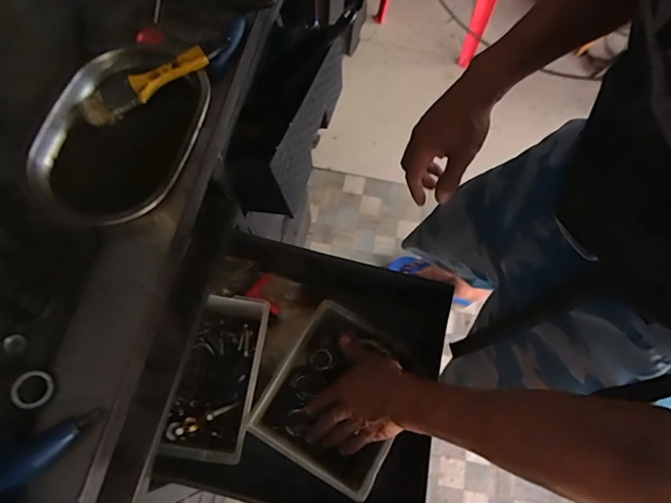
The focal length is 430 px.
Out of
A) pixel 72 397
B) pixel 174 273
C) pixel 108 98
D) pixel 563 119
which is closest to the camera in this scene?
pixel 72 397

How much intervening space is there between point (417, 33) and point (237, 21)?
1399 mm

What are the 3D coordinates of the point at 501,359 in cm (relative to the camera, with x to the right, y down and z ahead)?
(22.6, 14.7, 59.1)

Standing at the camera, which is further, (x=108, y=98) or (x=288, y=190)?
(x=288, y=190)

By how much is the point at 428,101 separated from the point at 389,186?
392 millimetres

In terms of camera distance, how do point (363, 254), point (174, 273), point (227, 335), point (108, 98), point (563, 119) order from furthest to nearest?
point (563, 119), point (363, 254), point (227, 335), point (108, 98), point (174, 273)

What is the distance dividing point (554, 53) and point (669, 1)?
0.231 meters

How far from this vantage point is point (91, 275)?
40.4 cm

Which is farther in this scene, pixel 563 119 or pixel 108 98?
pixel 563 119

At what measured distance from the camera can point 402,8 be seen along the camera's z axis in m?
1.727

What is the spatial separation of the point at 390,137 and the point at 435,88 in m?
0.303

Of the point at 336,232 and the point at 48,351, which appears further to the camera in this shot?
the point at 336,232

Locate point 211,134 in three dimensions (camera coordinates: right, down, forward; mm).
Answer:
(-131, -123, 458)

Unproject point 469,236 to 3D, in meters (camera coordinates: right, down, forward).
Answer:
(0.213, -0.024, 0.691)

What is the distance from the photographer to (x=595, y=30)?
425 millimetres

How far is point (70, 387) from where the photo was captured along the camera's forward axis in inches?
14.42

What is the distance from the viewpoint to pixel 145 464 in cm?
44.6

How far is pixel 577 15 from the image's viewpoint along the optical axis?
1.380 feet

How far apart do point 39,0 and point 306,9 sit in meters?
0.604

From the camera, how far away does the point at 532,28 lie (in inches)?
17.39

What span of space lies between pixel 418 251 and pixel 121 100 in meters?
0.630

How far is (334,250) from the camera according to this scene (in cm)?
133.5

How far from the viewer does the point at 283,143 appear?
1.956 feet
